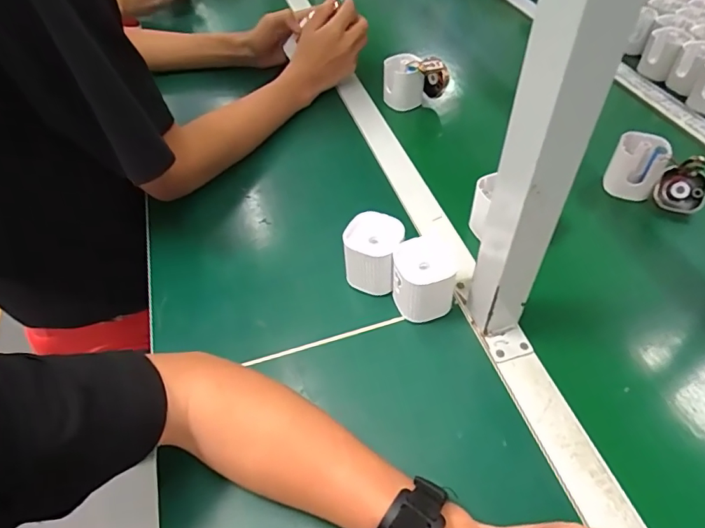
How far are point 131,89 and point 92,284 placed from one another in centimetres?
37.3

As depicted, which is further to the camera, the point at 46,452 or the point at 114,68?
the point at 114,68

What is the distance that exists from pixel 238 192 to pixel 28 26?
11.17 inches

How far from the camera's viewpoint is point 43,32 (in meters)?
0.379

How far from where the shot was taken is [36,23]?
373 millimetres

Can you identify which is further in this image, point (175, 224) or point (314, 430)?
point (175, 224)

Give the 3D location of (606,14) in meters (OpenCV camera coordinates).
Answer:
(0.127, -0.125, 0.231)

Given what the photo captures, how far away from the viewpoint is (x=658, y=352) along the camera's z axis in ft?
1.805

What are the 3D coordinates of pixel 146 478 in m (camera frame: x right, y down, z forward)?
(-0.449, 0.468, 1.080)

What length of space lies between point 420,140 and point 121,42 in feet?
1.644

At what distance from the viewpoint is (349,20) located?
0.728 m

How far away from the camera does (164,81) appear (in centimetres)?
80.6

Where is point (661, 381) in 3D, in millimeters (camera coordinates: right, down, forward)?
(359, 136, 545)

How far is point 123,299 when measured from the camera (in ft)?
2.469

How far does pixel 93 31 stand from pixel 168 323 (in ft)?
0.884

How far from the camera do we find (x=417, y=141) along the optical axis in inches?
32.52

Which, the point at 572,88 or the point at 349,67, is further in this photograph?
the point at 349,67

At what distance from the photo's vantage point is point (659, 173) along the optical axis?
21.96 inches

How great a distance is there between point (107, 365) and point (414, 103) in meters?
0.603

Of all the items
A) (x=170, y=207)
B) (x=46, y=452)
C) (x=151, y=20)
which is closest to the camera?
(x=46, y=452)

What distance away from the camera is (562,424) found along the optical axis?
15.75 inches

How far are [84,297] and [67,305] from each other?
29mm

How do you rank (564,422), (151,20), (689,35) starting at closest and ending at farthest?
1. (564,422)
2. (689,35)
3. (151,20)
